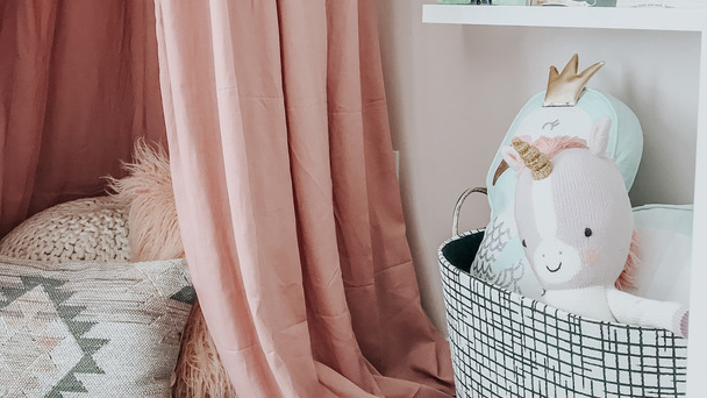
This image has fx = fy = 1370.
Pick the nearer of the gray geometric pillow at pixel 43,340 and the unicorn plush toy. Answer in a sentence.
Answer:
The nearer to the camera, of the gray geometric pillow at pixel 43,340 and the unicorn plush toy, is the unicorn plush toy.
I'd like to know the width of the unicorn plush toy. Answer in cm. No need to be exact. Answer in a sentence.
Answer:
Side to side, the width of the unicorn plush toy is about 16 cm.
